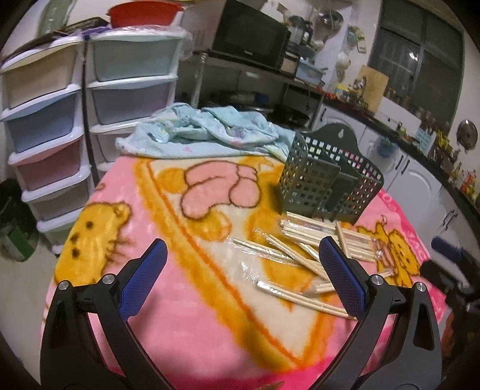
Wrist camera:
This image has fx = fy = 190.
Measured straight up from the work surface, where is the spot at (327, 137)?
0.125 meters
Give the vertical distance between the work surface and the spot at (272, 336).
0.000 meters
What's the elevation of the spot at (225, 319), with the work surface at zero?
0.000 meters
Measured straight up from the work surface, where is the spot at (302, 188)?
0.054 meters
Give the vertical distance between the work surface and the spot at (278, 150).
0.019 meters
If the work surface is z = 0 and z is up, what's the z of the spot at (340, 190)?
0.064 meters
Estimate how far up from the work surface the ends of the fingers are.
0.089 meters
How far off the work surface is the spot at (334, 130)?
0.143 meters
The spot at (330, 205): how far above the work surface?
0.028 meters
